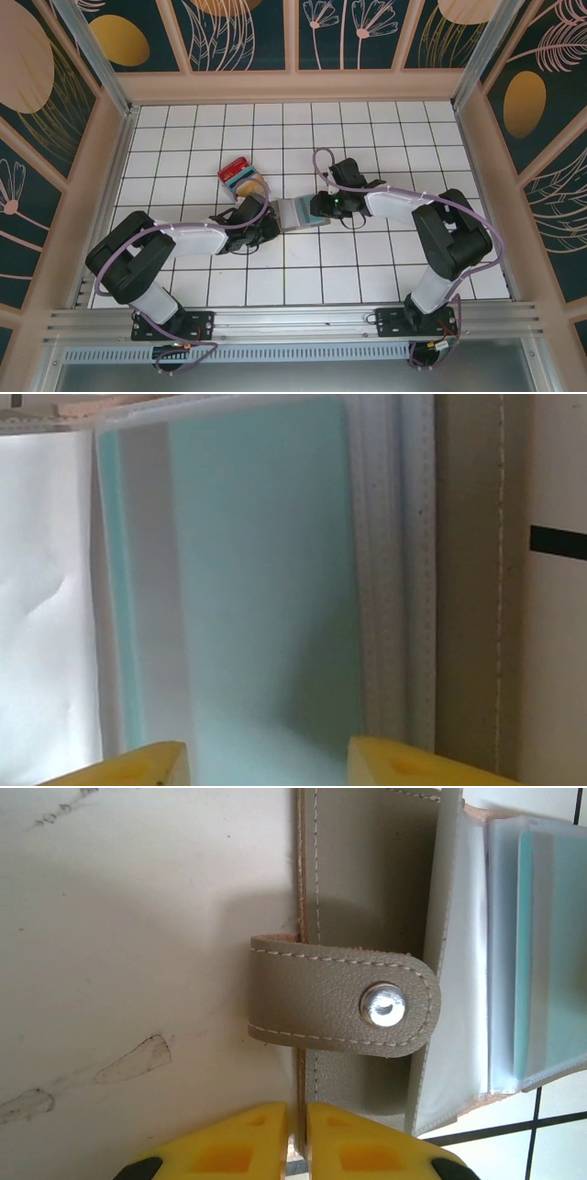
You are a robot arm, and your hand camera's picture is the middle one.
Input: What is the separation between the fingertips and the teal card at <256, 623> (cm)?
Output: 2.7
